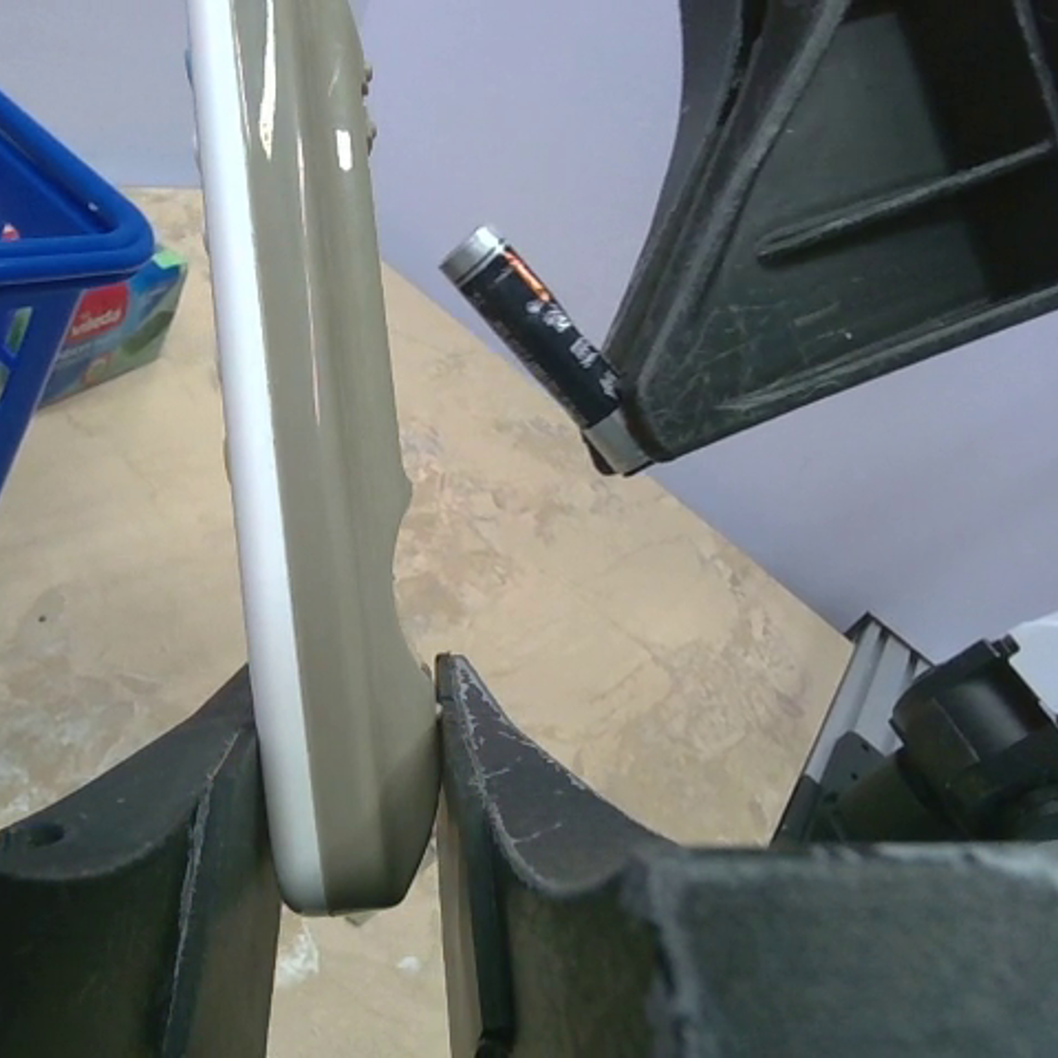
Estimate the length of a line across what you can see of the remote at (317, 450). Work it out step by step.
Physical span ≈ 2.2 cm
Opposite edges: (228, 461), (397, 442)
Span in the image = sqrt((397 - 228)^2 + (461 - 442)^2) = 170 px
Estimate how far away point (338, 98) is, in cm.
10.9
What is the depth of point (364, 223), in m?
0.110
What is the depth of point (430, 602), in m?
0.513
